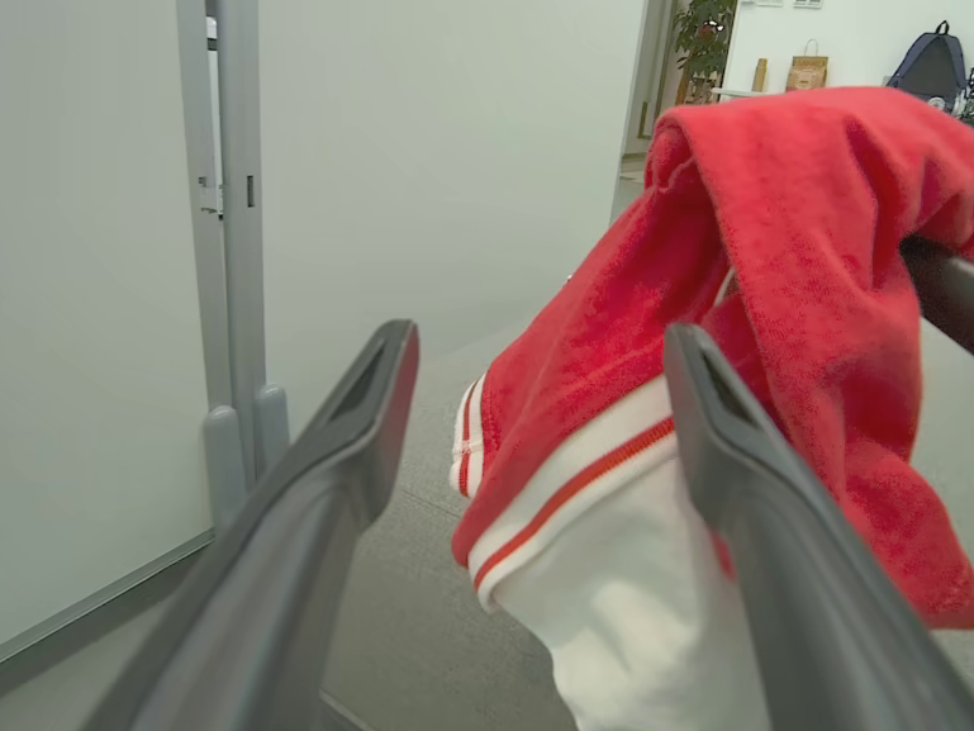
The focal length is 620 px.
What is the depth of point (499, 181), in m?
1.06
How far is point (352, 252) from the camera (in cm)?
83.8
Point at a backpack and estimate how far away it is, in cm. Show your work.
Position in the image: (931, 66)
Opposite edges: (909, 49), (966, 87)
Size in the image = √((966 - 909)² + (87 - 49)²) = 69 px
Actual size ≈ 34.8 cm
Depth = focal length × actual size / size in the image = 620 × 34.8 / 69 = 312.7 cm
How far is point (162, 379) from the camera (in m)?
0.67
